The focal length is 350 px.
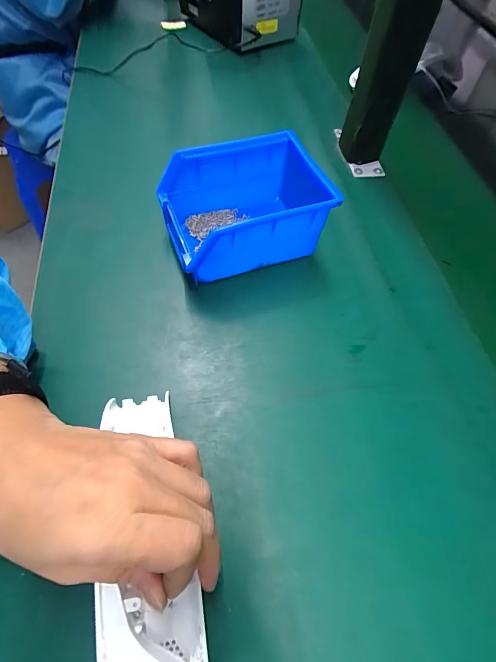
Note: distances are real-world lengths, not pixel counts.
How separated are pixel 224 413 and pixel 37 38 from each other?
0.780 metres

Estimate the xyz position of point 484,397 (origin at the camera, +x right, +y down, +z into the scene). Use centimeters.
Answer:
(19.6, 5.7, 28.6)

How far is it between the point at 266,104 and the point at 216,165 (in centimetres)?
33.0

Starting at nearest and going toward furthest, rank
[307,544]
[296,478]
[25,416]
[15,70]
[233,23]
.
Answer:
[25,416] → [307,544] → [296,478] → [233,23] → [15,70]

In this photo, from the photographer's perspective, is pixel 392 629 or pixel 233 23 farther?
pixel 233 23

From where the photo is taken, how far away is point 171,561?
148mm

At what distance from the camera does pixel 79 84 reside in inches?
20.20

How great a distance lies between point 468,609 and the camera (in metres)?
0.210

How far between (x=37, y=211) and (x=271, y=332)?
96.3cm

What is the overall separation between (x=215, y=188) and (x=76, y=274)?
0.161 metres

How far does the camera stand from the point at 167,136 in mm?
522

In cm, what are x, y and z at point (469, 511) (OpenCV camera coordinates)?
(15.5, 12.7, 24.0)

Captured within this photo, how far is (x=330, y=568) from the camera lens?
22.2 cm

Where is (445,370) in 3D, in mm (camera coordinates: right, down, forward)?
(170, 35, 298)

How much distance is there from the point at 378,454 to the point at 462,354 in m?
0.124

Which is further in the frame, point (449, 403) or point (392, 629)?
point (449, 403)

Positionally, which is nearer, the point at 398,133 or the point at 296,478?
the point at 296,478

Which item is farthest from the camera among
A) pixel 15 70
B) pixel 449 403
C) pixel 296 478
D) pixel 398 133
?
pixel 15 70

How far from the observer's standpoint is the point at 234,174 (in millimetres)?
353

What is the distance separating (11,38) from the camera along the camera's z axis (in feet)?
2.138

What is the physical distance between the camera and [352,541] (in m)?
0.231

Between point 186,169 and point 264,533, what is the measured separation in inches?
12.21

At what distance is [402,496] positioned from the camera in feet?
0.811
